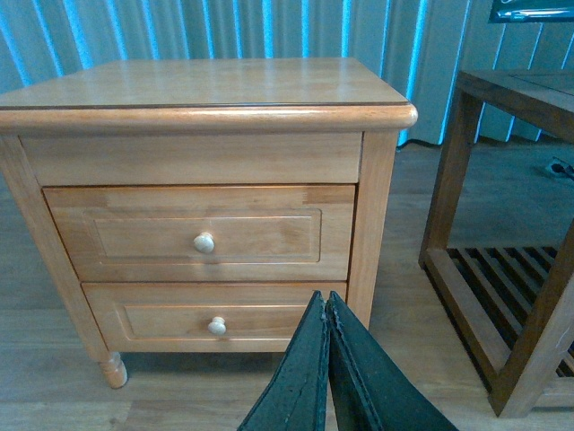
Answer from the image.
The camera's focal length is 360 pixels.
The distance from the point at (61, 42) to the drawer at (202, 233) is 139 cm.
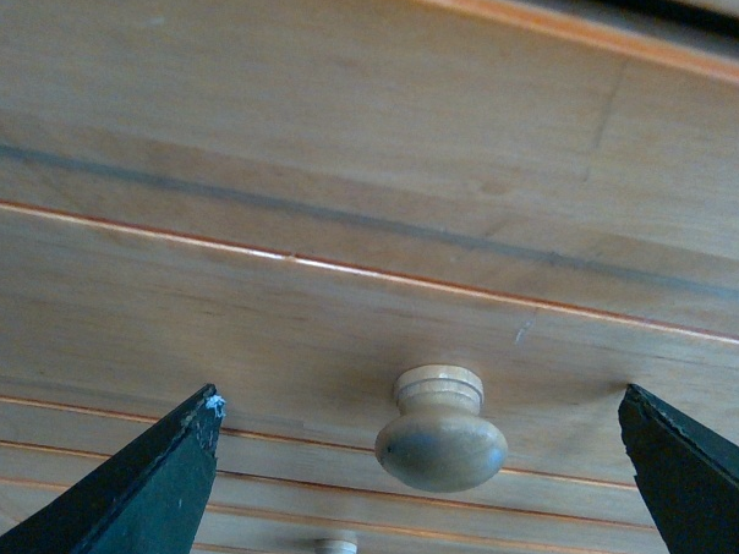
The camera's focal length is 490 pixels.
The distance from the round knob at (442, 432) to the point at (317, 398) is 4 cm.
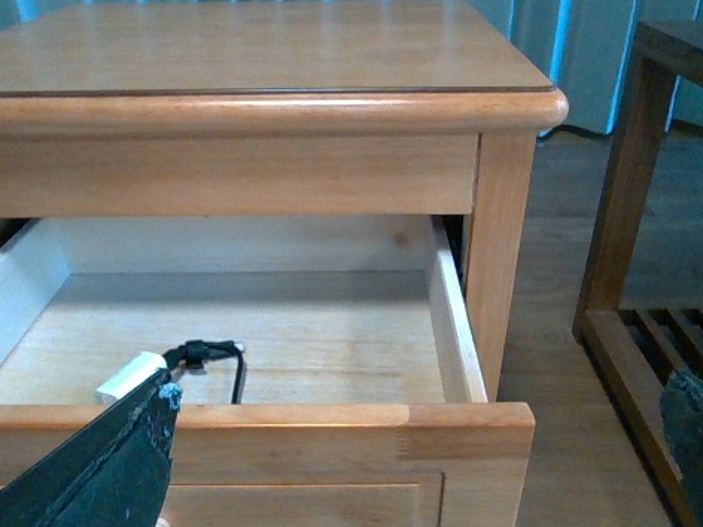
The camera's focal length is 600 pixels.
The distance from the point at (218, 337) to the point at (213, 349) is 2 cm.
